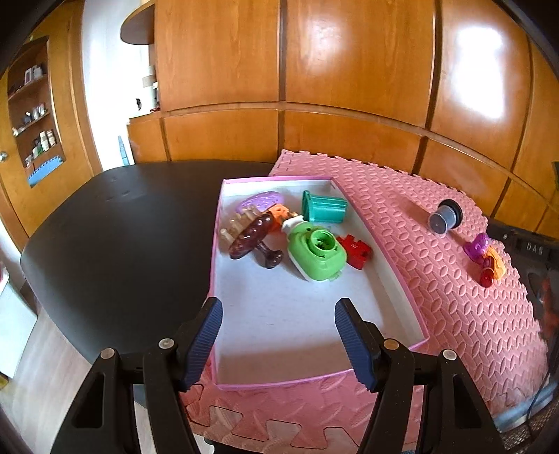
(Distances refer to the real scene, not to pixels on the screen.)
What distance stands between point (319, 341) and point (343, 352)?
0.95 inches

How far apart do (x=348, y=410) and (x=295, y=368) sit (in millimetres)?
61

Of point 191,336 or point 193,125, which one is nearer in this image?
point 191,336

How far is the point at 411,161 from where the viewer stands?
1.529 ft

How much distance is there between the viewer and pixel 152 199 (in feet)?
1.351

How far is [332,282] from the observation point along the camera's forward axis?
0.225 metres

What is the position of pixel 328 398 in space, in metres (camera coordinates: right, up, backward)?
(0.041, -0.127, -0.140)

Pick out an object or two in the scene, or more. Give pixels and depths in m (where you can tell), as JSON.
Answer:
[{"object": "green round toy", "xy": [315, 253], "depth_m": 0.206}, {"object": "black table", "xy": [114, 236], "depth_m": 0.323}, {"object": "pink foam mat", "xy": [454, 296], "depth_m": 0.211}, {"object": "pink-rimmed white tray", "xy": [280, 322], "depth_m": 0.190}, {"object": "shelf cabinet", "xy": [35, 118]}, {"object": "teal spool", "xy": [322, 207], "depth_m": 0.279}]

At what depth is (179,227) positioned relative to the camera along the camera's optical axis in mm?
333

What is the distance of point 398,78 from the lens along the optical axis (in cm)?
32.9

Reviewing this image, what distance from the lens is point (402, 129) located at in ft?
1.371

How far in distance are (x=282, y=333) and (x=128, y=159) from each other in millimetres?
896

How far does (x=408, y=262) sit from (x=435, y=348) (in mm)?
127

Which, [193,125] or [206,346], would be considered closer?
[206,346]

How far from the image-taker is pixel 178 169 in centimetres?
53.4

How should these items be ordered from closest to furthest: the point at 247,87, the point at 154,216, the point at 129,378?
the point at 129,378 < the point at 154,216 < the point at 247,87

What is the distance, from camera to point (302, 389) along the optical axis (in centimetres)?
14.6

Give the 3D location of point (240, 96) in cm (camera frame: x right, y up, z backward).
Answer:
(-9.6, 37.6, -45.1)
